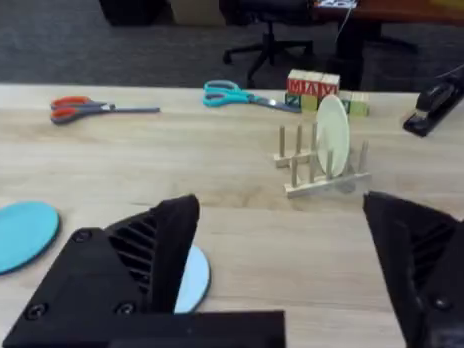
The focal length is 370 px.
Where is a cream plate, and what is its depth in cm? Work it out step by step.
Location: (332, 129)
Edge pixels: (333, 95), (333, 175)
Apparent size = 175 - 95 = 80 px
True size ~ 11.0 cm
Depth = focal length * true size / apparent size = 370 * 11.0 / 80 = 50.9 cm
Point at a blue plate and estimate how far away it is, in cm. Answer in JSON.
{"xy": [11, 235], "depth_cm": 48.0}
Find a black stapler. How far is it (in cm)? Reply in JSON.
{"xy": [444, 95], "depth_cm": 62.0}
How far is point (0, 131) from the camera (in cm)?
65.8
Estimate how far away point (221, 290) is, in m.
0.42
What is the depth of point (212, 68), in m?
2.67
